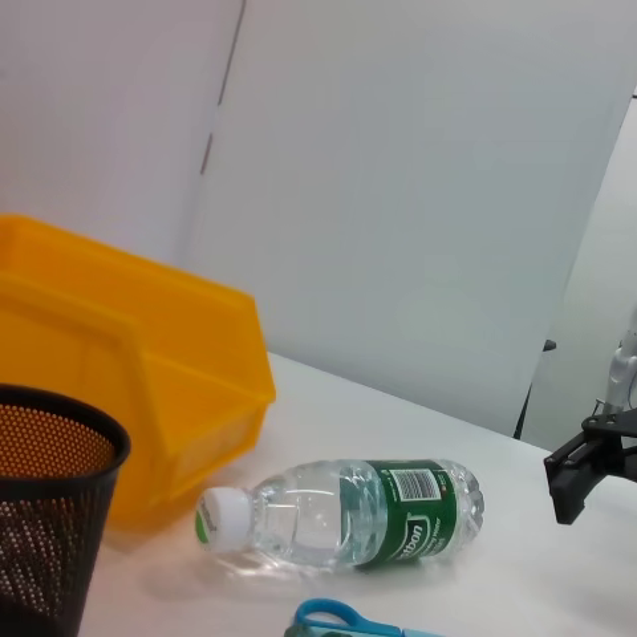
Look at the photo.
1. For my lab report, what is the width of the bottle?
0.058 metres.
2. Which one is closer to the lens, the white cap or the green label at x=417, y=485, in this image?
The white cap.
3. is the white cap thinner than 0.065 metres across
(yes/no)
Yes.
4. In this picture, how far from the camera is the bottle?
0.443 metres.
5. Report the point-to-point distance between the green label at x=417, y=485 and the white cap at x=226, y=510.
0.117 metres.
